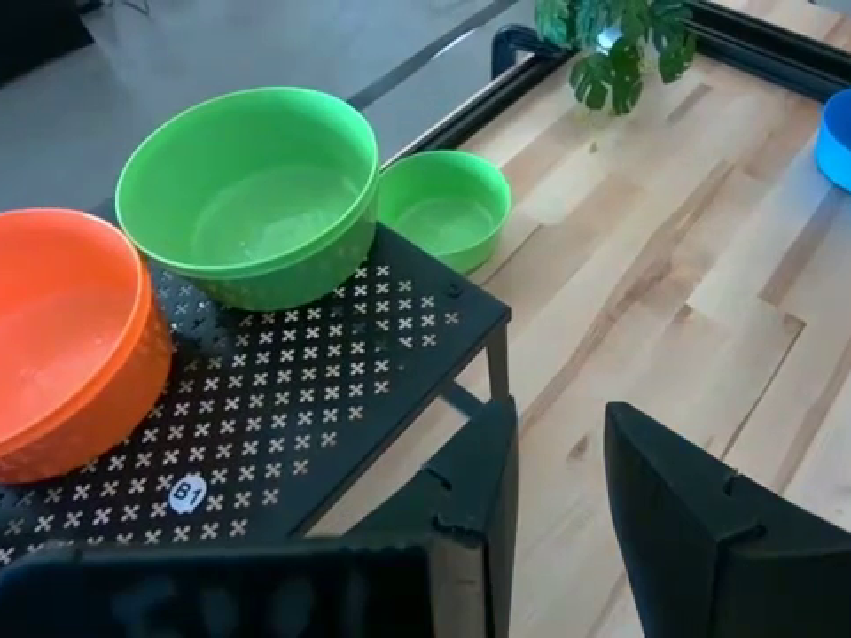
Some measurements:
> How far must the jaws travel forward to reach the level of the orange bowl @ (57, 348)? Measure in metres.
0.14
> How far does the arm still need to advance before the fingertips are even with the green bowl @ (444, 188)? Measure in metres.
0.44
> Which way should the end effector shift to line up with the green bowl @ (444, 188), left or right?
left
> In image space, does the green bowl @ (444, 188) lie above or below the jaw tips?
Above.
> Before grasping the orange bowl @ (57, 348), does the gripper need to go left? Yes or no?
Yes.
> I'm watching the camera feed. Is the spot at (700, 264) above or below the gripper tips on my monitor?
Above.
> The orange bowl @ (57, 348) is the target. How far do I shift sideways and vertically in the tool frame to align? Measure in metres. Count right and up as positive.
[-0.22, -0.04]
